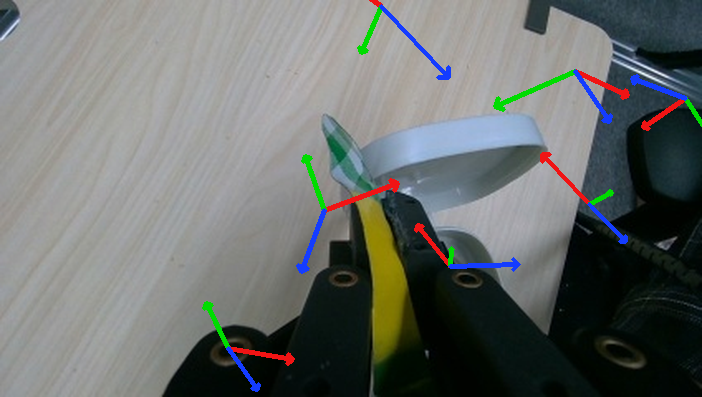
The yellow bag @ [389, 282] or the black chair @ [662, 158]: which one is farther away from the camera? the black chair
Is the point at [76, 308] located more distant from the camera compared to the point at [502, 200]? no
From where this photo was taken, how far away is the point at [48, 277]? It's about 0.251 m away.
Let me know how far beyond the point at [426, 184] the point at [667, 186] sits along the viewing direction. About 0.130 m further away.
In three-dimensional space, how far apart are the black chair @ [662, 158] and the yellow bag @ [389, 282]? Around 0.344 m, point to point.
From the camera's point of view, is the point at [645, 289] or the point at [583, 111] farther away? The point at [583, 111] is the farther one.
